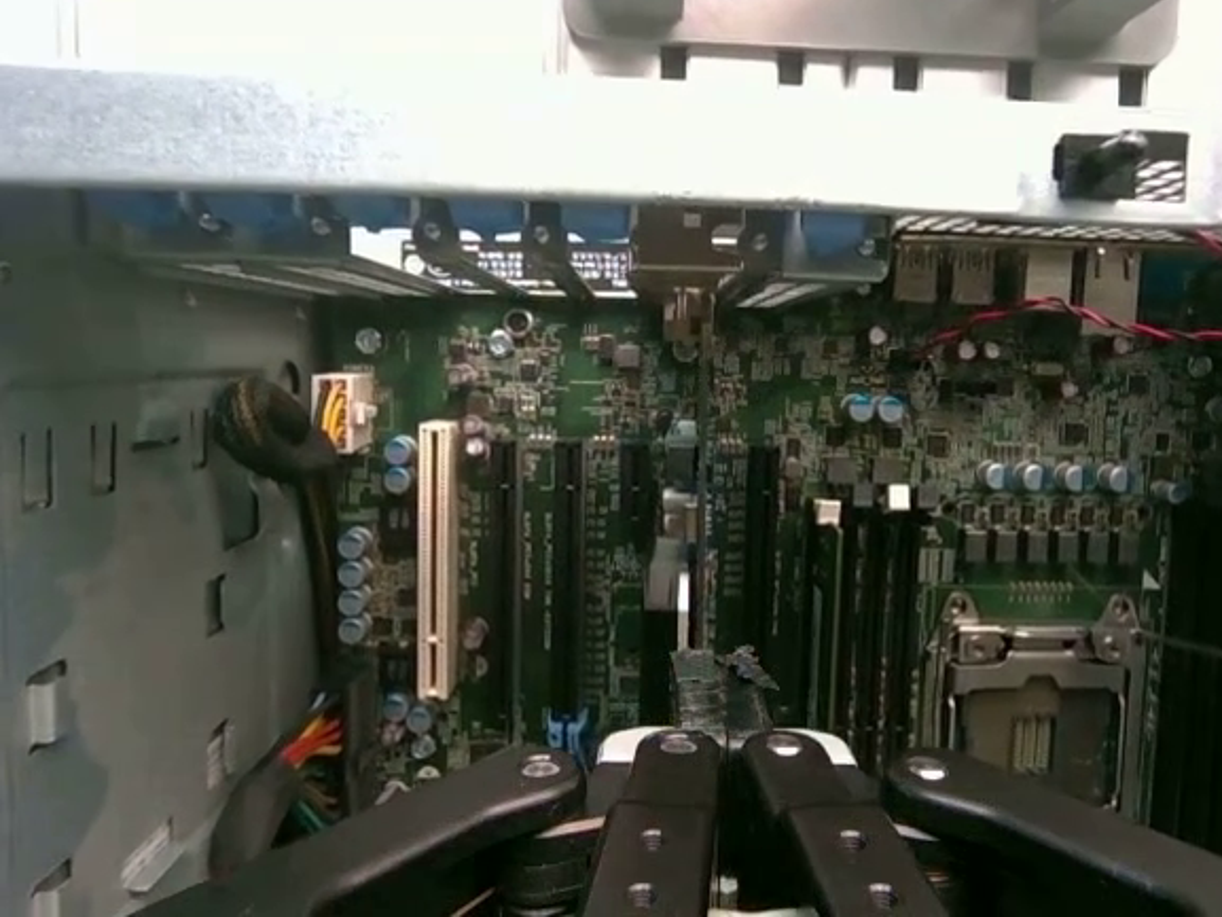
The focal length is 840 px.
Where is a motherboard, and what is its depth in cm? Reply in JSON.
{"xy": [896, 498], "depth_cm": 25.4}
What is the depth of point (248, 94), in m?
0.112
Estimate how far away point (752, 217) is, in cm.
15.3
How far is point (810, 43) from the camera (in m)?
0.278
